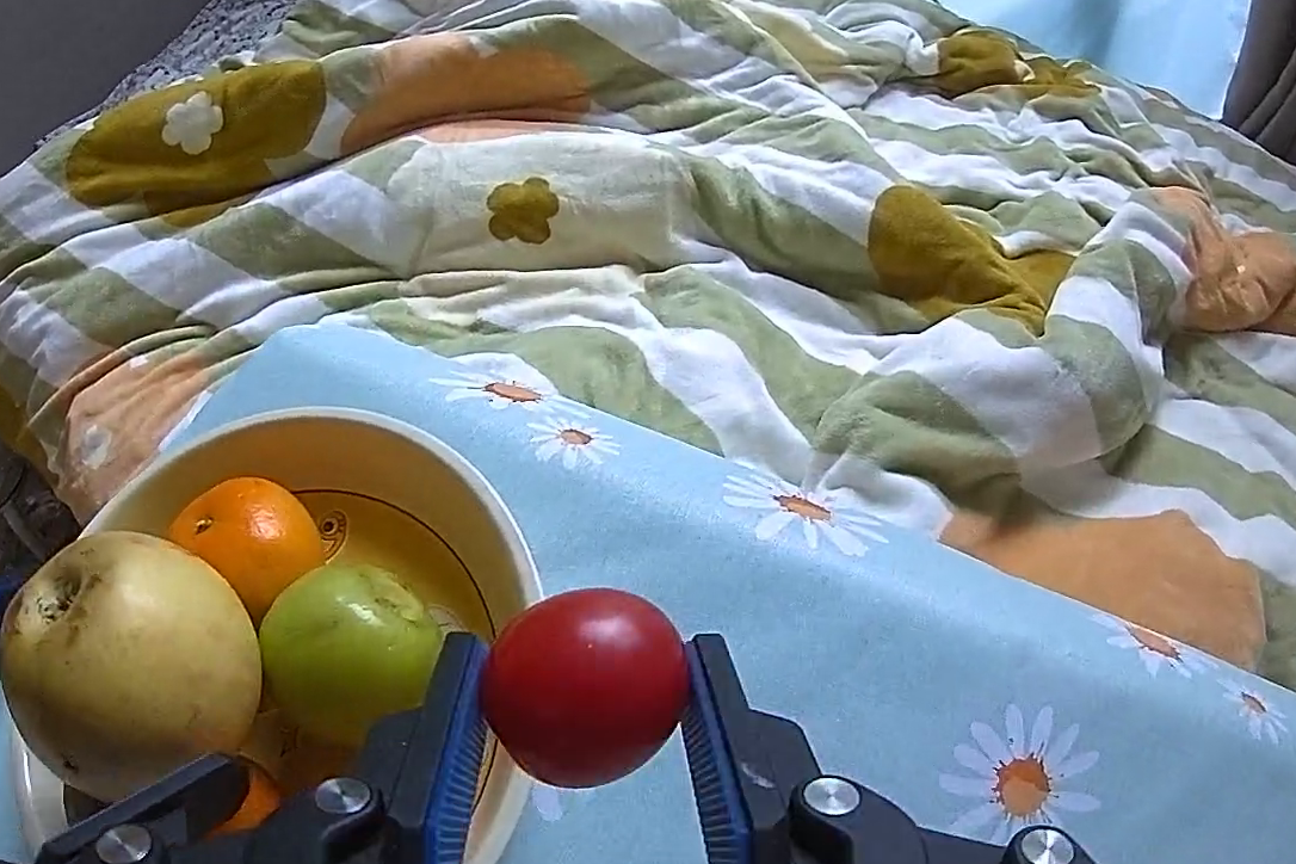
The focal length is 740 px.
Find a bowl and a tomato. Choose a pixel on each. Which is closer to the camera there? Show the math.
Bowl: pixel (387, 495), depth ≈ 25.0 cm
Tomato: pixel (586, 679), depth ≈ 10.1 cm
Depths: 10.1 < 25.0
Answer: tomato
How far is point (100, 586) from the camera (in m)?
0.140
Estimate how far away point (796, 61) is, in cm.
67.0
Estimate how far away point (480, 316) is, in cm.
60.1
